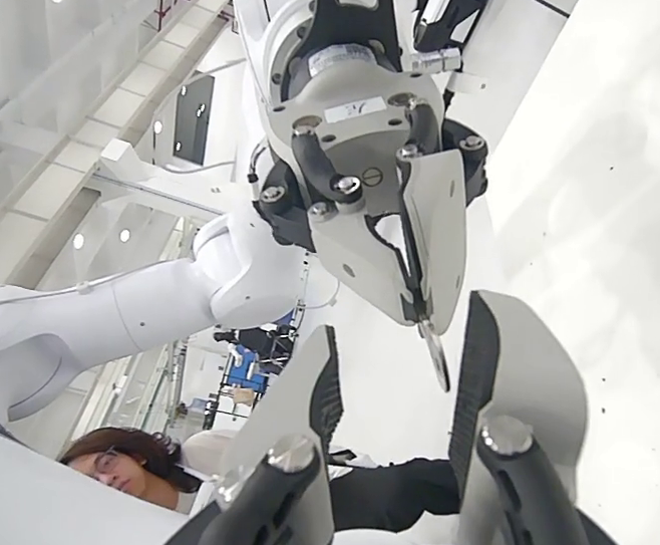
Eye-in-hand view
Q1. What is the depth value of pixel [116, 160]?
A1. 16.8 ft

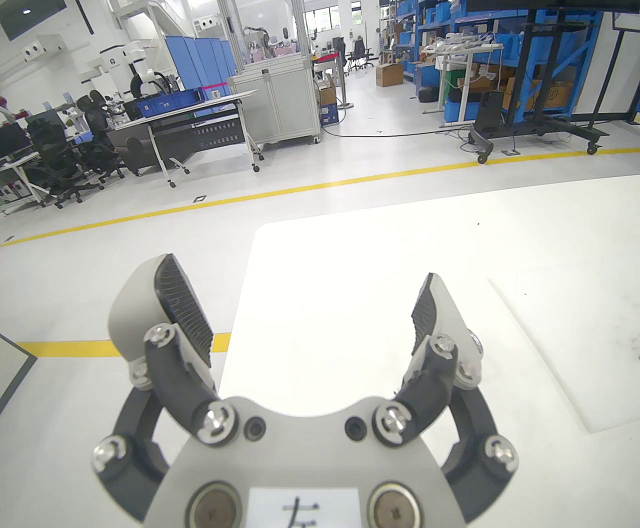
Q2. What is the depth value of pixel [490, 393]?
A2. 0.8 ft

